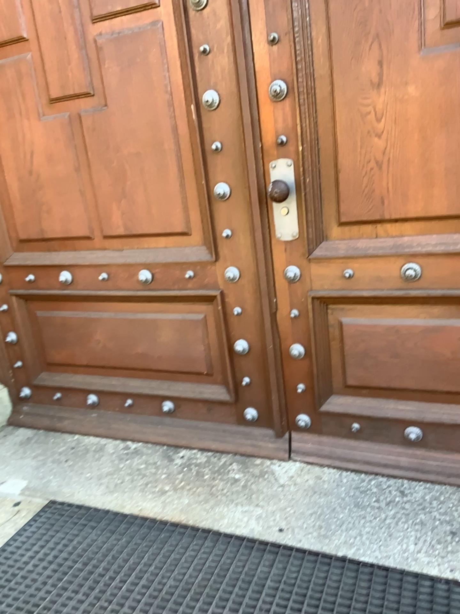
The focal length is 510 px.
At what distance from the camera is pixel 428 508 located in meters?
1.67

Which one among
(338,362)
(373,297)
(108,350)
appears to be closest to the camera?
(373,297)

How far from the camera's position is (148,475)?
202 centimetres

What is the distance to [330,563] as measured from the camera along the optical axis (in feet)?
4.95

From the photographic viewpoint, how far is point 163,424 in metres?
2.23

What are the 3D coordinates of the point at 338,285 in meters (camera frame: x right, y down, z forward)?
(0.38, -0.05, 1.77)

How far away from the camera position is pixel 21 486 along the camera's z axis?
2.05 meters

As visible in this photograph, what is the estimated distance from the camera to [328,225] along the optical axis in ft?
5.69

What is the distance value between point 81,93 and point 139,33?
1.05 feet

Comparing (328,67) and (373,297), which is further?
(373,297)

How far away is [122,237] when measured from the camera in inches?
81.3

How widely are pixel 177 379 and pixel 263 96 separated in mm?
1162

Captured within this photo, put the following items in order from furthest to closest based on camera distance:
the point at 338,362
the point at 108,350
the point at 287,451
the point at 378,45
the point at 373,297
the point at 108,350
the point at 287,451
the point at 338,362
the point at 373,297
the point at 378,45

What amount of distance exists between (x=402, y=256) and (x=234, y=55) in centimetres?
84

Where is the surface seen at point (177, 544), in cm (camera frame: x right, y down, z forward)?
(-17, 79, 165)

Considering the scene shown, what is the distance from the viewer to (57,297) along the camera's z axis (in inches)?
90.0

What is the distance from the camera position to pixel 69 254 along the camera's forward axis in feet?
7.19

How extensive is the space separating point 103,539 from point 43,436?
0.83 m

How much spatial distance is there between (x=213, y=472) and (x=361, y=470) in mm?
560

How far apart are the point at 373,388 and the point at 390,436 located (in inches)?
7.3

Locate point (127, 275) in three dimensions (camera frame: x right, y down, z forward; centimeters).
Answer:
(-42, -10, 210)

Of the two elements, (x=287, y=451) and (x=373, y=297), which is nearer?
(x=373, y=297)

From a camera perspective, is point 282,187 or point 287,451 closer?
point 282,187
